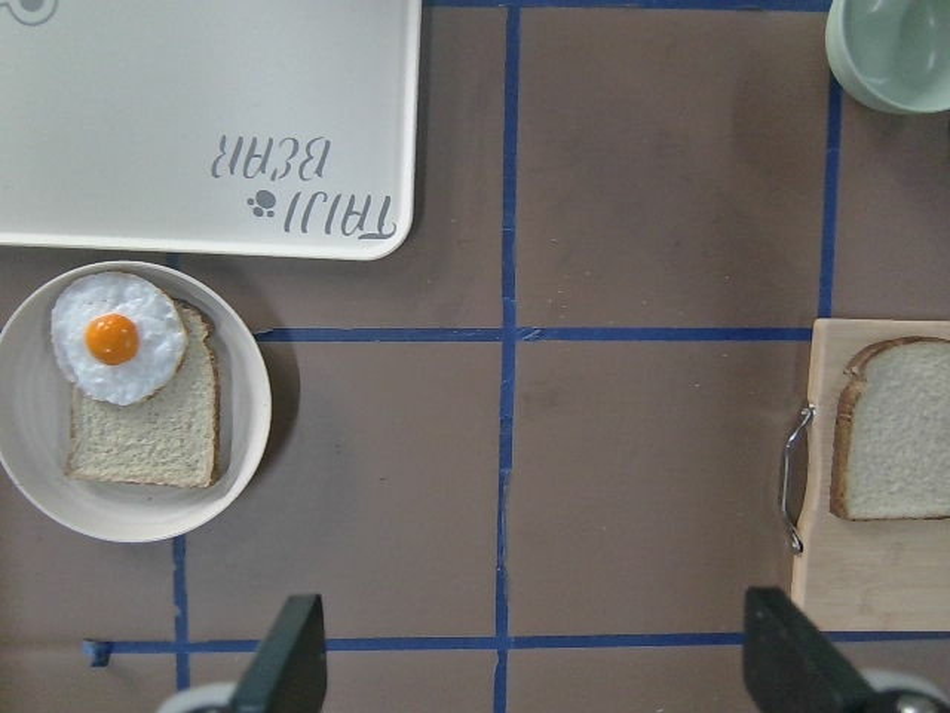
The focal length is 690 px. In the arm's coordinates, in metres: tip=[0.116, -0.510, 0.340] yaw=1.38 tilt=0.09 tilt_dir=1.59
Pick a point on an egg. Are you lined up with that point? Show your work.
Egg: pixel (116, 333)
Where the gripper would land: (456, 402)
Gap right in the picture ≈ -0.222 m
Gap up in the picture ≈ 0.055 m
Picture right, in the arm's axes = (cos(yaw), sin(yaw)) = (cos(1.38), sin(1.38)) = (0.190, 0.982)
Picture up, in the arm's axes = (-sin(yaw), cos(yaw)) = (-0.982, 0.190)
Move = gap right · picture right + gap up · picture up = -0.222 · (0.190, 0.982) + 0.055 · (-0.982, 0.190) = (-0.096, -0.208) m
Target = tip + move = (0.116, -0.510) + (-0.096, -0.208) = (0.020, -0.718) m
Length of the move = √((-0.096)² + (-0.208)²) = 0.229 m
Lined up (within 0.02 m)? 0.229 ≥ 0.02, so no
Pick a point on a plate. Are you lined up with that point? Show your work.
Plate: pixel (104, 511)
Where the gripper would land: (456, 402)
Gap right in the picture ≈ -0.245 m
Gap up in the picture ≈ -0.069 m
Picture right, in the arm's axes = (cos(yaw), sin(yaw)) = (cos(1.38), sin(1.38)) = (0.190, 0.982)
Picture up, in the arm's axes = (-sin(yaw), cos(yaw)) = (-0.982, 0.190)
Move = gap right · picture right + gap up · picture up = -0.245 · (0.190, 0.982) + (-0.069) · (-0.982, 0.190) = (0.021, -0.254) m
Target = tip + move = (0.116, -0.510) + (0.021, -0.254) = (0.137, -0.764) m
Length of the move = √(0.021² + (-0.254)²) = 0.255 m
Lined up (within 0.02 m)? 0.255 ≥ 0.02, so no
